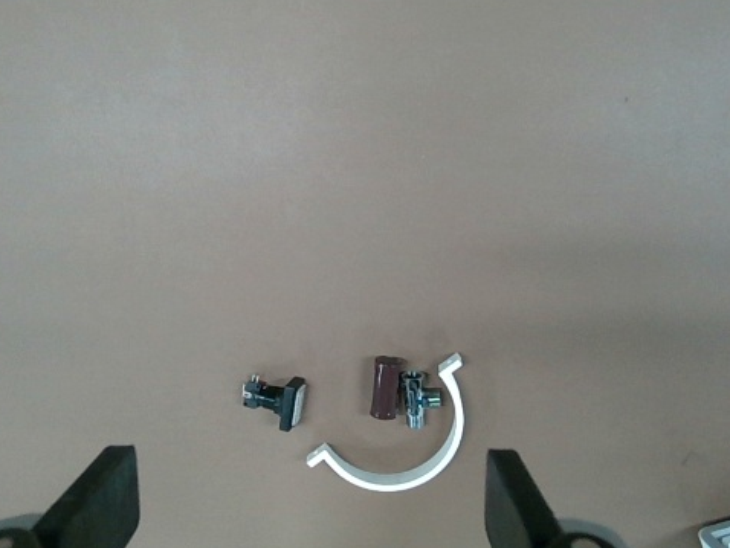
[request] is the spot at 86,521 further away than 3 inches from cam
(yes/no)
[reply] yes
[request] Which sits in front relative to the camera, the spot at 104,460 or the spot at 633,188?
[reply] the spot at 104,460
[request] How far does the spot at 596,493 lie from the point of view of this shot?
[reply] approximately 25.7 inches
[request] Could you estimate how far the spot at 298,415 is from the camera?
[reply] approximately 24.8 inches
[request] the depth at the spot at 177,283?
[reply] approximately 24.8 inches
[request] How far is the spot at 710,403 from where the picture was taken?
[reply] approximately 24.9 inches
